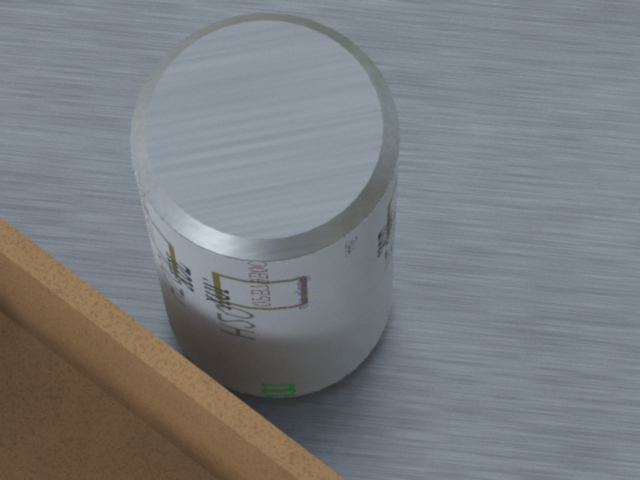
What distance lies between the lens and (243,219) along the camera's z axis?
0.566m

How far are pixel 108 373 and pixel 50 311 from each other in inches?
1.07

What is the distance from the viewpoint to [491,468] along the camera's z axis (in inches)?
26.35

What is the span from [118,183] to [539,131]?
127 millimetres

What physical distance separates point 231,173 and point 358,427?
0.129 m

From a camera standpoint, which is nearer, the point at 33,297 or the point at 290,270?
the point at 290,270

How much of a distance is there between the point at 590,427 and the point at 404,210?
3.33 inches

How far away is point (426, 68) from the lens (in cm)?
71.3

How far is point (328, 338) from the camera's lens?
634 millimetres

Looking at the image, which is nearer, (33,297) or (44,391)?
(33,297)

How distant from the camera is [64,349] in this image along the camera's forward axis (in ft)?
2.181

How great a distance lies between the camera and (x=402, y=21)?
0.719m

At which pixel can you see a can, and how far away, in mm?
(270, 200), 568 mm

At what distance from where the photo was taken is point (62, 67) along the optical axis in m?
0.715

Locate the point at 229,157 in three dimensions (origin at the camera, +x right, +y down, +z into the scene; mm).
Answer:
(-22, -20, 572)

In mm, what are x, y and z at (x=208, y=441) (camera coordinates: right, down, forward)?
(-30, 54, 631)

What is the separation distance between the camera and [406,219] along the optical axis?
696mm

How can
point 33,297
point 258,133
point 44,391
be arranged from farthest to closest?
point 44,391, point 33,297, point 258,133
